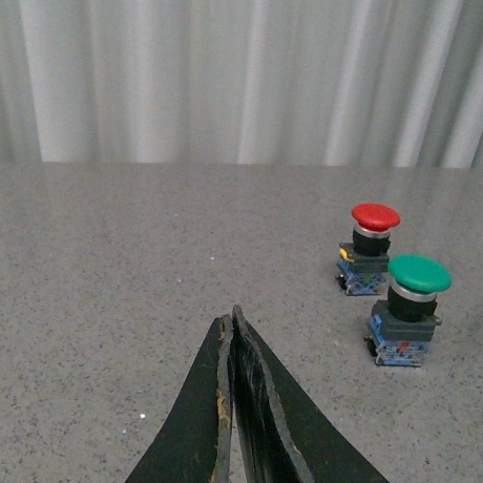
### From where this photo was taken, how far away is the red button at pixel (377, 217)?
It's about 34.0 cm away.

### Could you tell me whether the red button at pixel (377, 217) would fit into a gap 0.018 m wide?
no

